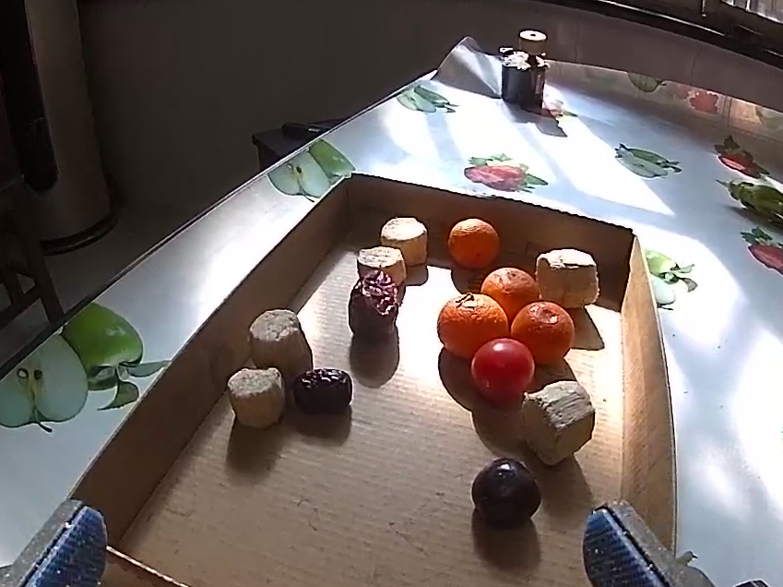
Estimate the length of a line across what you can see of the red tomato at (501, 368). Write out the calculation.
Physical size ≈ 3.1 cm
Edges: (484, 397), (519, 341)
Size in pixels = √((519 − 484)² + (397 − 341)²) = 66 px
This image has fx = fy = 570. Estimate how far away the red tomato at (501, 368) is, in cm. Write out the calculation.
Distance = focal length × physical size ÷ size in pixels = 570 × 3.1 ÷ 66 = 26.8 cm
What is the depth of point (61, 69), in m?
1.537
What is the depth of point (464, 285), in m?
0.338
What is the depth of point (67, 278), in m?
1.722
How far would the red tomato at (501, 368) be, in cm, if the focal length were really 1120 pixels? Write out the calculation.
Distance = focal length × physical size ÷ size in pixels = 1120 × 3.1 ÷ 66 = 52.6 cm
